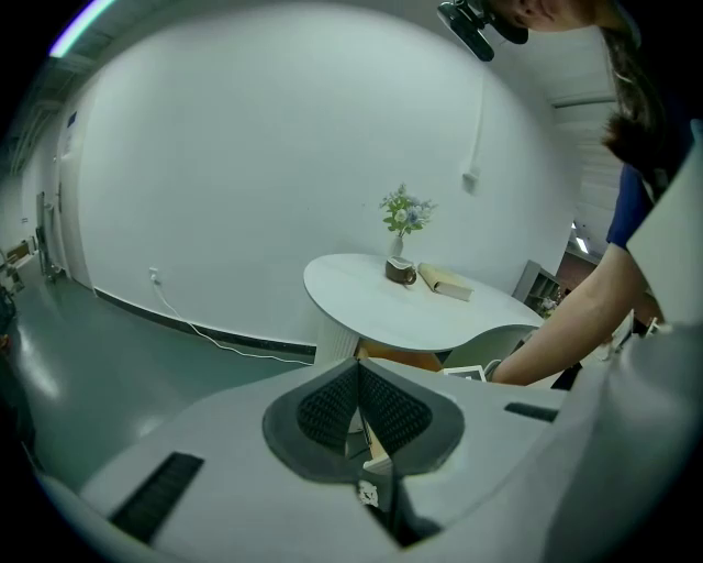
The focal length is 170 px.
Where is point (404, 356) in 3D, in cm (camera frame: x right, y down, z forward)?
(16.8, 25.2, 50.4)

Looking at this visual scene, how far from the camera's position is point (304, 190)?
25.65 inches

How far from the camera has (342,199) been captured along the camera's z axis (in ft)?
2.27

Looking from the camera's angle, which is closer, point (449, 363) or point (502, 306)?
point (502, 306)

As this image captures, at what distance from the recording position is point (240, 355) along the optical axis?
0.87 m

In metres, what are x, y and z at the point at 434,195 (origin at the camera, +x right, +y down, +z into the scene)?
(0.405, -0.427, 0.729)

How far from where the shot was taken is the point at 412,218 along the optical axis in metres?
0.50

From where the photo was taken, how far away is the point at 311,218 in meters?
0.71

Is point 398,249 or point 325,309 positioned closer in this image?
point 325,309

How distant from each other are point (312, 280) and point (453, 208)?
0.83m

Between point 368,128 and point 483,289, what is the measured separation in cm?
97.4

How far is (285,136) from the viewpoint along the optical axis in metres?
0.54

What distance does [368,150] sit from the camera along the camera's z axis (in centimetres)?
61.0

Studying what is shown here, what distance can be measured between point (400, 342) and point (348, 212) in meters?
0.62

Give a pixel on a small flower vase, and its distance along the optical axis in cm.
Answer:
[405, 225], 52.6 cm

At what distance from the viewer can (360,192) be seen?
689 millimetres

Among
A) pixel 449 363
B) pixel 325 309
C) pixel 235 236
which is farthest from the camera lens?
pixel 449 363

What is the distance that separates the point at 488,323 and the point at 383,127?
2.830ft
